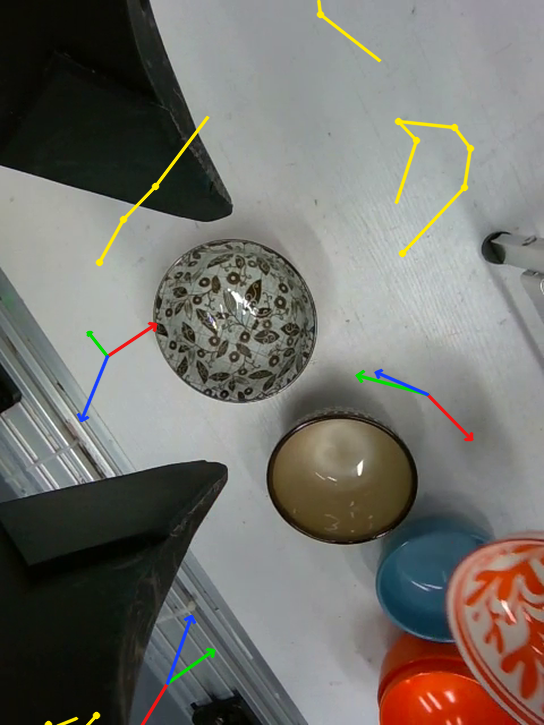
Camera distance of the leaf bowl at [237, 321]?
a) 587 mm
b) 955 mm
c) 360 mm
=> c)
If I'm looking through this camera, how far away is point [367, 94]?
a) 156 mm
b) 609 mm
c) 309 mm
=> c)
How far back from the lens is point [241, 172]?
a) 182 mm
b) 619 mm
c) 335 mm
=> c)
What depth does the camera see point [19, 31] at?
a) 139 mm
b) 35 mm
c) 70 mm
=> c)
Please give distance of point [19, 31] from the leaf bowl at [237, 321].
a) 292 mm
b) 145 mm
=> a)
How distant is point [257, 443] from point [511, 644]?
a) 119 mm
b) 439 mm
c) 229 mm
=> c)
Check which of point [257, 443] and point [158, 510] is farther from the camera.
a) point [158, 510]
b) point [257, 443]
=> b)
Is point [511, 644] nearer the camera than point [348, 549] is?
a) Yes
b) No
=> a)
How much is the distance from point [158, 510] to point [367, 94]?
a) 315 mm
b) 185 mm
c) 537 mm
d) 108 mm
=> a)
